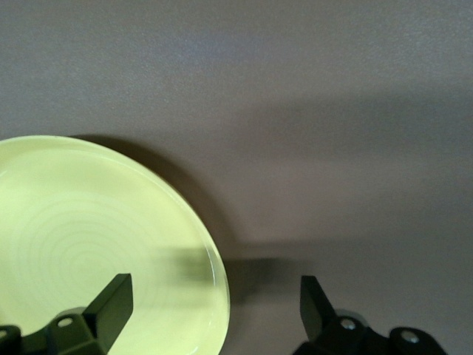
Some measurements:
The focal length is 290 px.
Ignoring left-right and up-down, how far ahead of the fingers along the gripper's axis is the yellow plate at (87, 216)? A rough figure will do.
about 1 cm
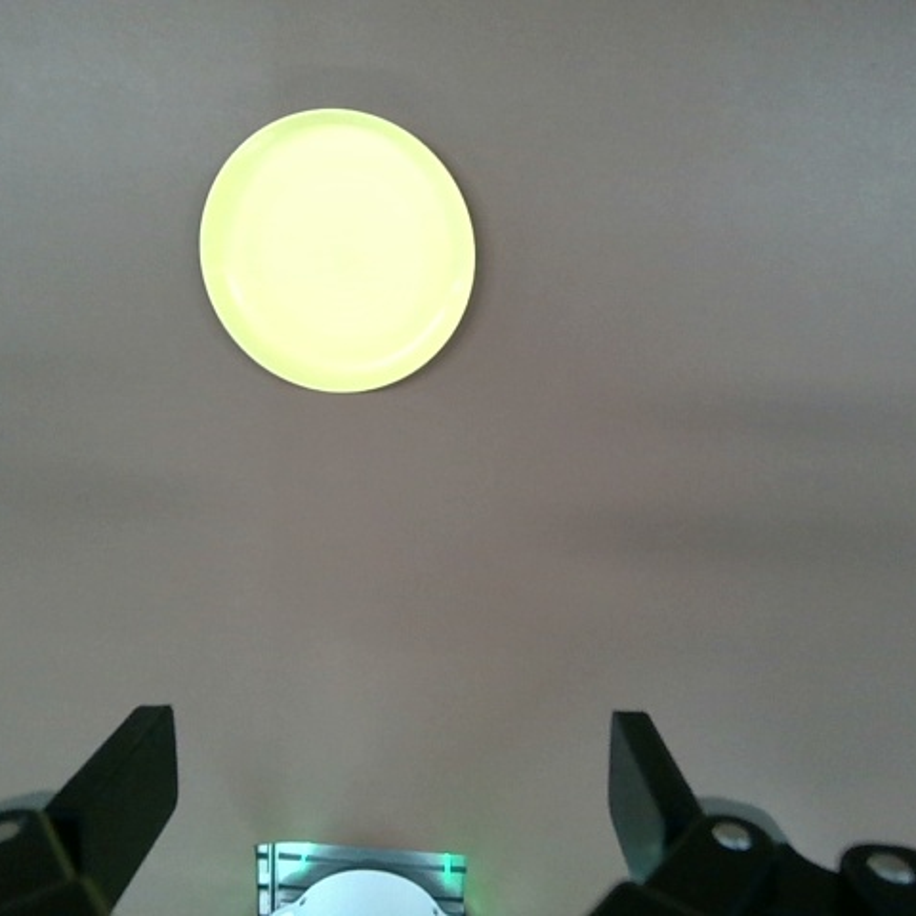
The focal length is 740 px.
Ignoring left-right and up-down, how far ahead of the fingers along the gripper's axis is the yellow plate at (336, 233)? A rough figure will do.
about 36 cm
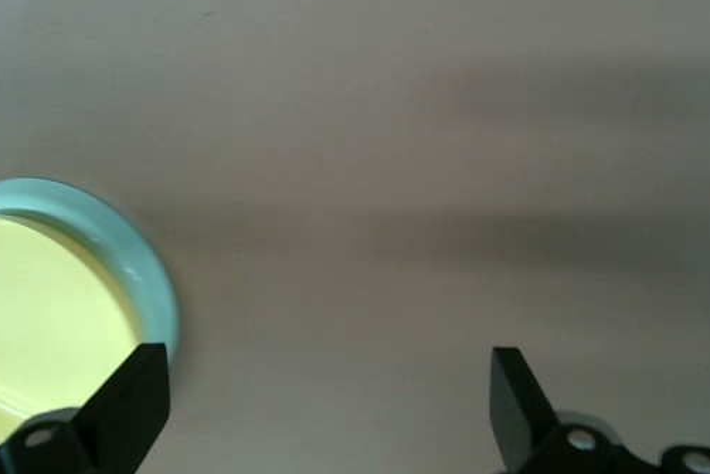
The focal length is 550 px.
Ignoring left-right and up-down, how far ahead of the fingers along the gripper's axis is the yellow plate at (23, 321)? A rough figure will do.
about 20 cm
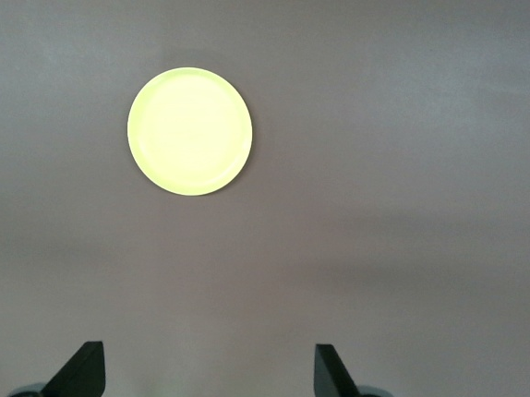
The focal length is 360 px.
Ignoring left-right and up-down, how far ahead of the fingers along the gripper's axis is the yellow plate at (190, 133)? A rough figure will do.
about 40 cm
